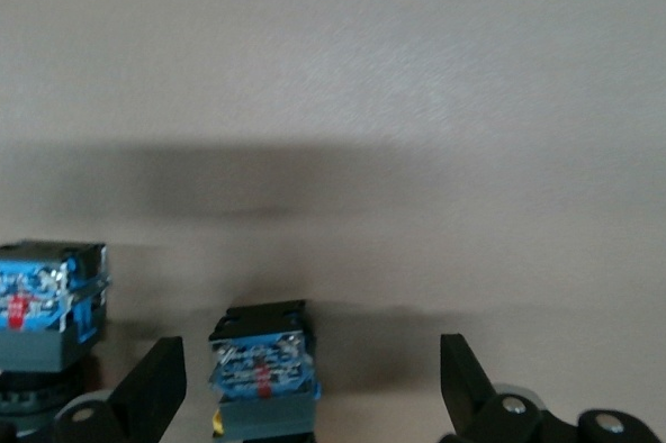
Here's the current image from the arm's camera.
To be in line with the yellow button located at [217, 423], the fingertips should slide 4 centimetres to the left.
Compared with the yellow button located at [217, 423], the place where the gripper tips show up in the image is higher.
